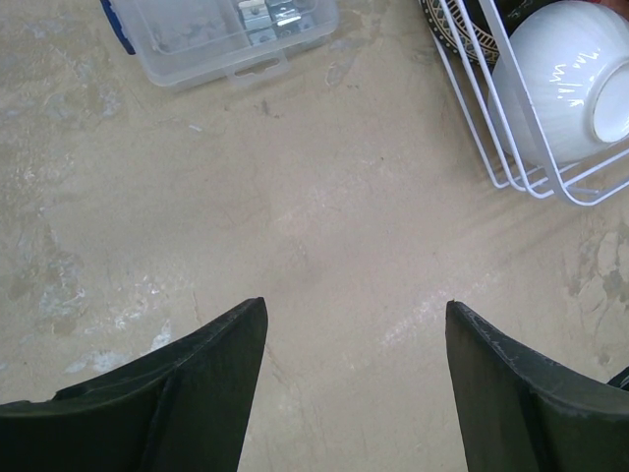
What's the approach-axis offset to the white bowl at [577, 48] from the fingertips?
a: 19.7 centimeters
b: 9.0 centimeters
a
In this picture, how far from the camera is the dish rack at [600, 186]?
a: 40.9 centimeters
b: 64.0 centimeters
a
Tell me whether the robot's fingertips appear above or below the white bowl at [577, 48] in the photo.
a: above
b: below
b
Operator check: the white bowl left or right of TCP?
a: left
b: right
b
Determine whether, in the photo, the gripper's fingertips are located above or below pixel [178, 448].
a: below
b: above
b
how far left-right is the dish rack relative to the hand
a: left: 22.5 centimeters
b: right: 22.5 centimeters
b
